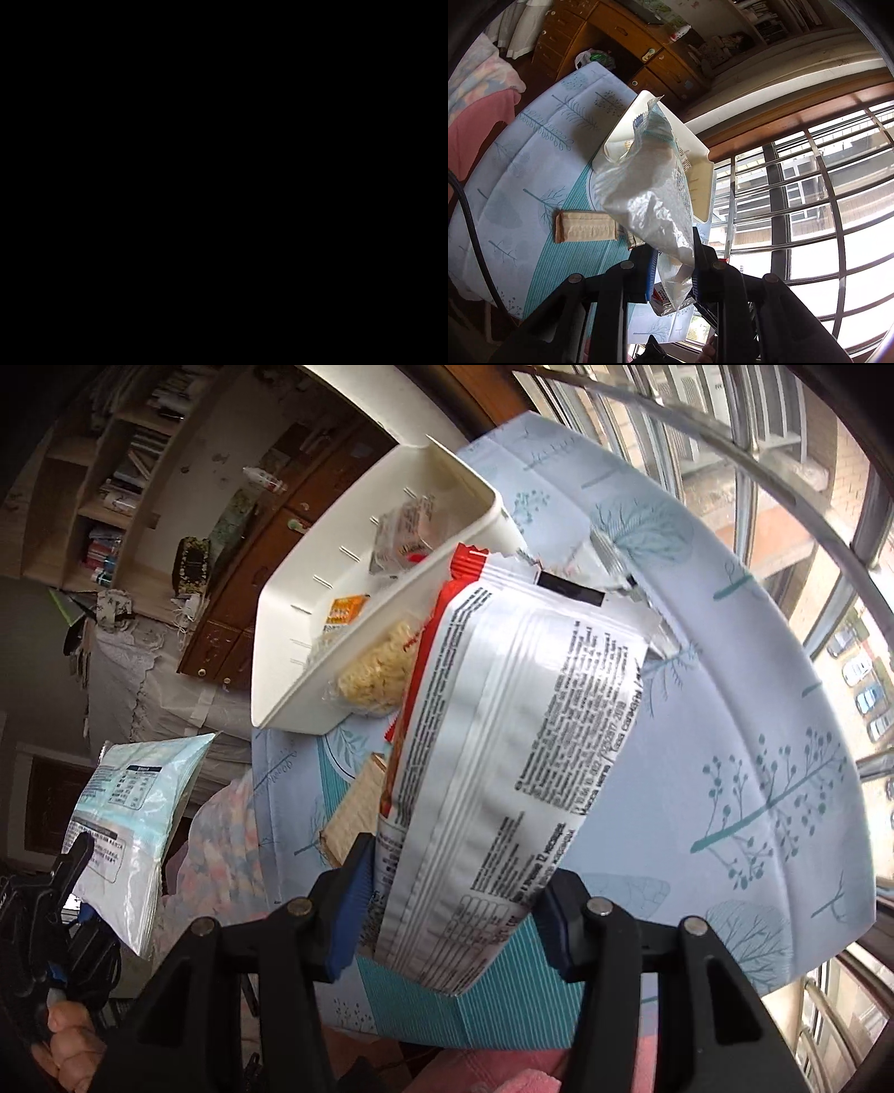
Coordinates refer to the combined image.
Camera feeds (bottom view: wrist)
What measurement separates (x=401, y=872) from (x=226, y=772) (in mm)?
1884

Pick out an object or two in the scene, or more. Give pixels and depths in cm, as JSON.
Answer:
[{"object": "orange packet", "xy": [346, 609], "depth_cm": 37.0}, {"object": "red-trim bag", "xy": [502, 739], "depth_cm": 8.0}, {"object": "basket", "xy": [290, 634], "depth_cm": 41.4}]

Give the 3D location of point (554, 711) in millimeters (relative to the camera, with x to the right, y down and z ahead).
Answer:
(24, -9, 75)

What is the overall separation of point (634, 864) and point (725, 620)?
0.175 meters

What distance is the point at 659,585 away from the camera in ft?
0.625

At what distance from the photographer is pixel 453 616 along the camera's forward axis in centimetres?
7.9

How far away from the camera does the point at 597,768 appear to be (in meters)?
0.076

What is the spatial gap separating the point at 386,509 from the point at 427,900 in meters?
0.437

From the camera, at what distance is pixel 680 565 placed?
0.591 ft

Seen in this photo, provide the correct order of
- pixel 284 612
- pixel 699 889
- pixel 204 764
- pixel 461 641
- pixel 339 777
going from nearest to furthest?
pixel 461 641
pixel 699 889
pixel 339 777
pixel 284 612
pixel 204 764

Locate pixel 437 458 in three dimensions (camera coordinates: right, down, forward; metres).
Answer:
(-0.012, -0.334, 0.283)

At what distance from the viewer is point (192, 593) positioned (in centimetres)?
100.3

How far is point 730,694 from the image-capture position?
0.516 feet

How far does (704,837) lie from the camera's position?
157 millimetres

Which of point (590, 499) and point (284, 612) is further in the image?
point (284, 612)

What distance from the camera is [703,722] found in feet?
0.550

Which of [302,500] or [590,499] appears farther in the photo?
[302,500]

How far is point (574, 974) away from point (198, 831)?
4.217 feet
